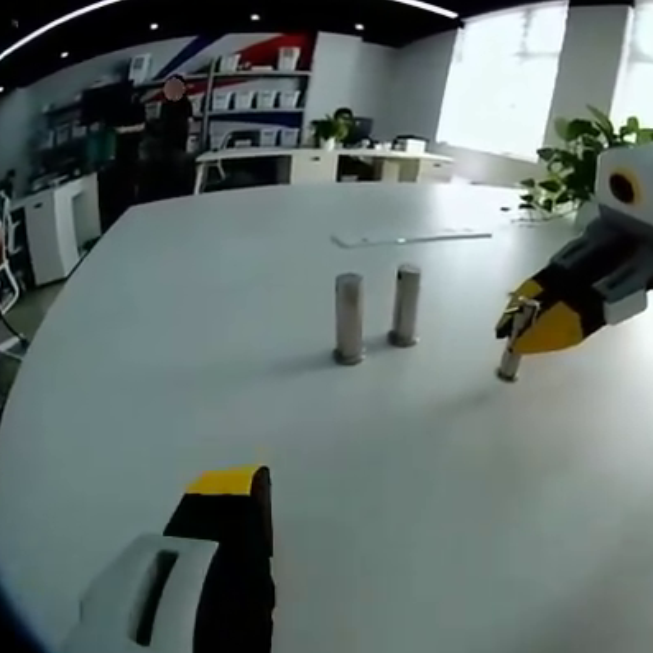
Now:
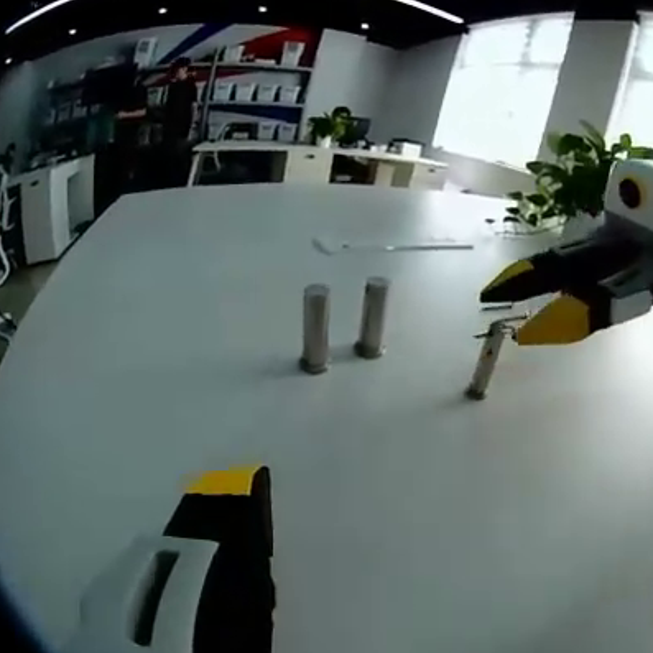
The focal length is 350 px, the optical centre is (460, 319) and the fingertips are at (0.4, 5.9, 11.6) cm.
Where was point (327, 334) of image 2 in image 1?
[361, 324]
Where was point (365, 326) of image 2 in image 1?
[398, 315]
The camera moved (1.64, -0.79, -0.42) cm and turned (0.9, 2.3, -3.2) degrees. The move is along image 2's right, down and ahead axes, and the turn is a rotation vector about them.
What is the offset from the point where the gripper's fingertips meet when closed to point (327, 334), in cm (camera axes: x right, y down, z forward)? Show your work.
Same point in image 1: (361, 324)
Lens distortion: too large to triangulate
Depth ≈ 24.6 cm
Right of the camera ≈ -9.9 cm
Down from the camera ≈ 1.1 cm
From the fingertips = (right, down, depth) - fingertips = (-9.9, 1.1, 24.6) - (0.4, 5.9, 11.6) = (-10.3, -4.8, 13.0) cm
Between the fingers? no
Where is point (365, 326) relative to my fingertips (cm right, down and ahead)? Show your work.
Same point in image 1: (398, 315)
Lens distortion: too large to triangulate
Depth ≈ 27.5 cm
Right of the camera = (x - centre x) × depth / focal length = (365 - 460) × 27.5 / 350 = -7.5 cm
Down from the camera = (y - centre y) × depth / focal length = (326 - 319) × 27.5 / 350 = 0.6 cm
From the fingertips = (right, down, depth) - fingertips = (-7.5, 0.6, 27.5) - (0.4, 5.9, 11.6) = (-7.9, -5.3, 15.9) cm
Between the fingers? no
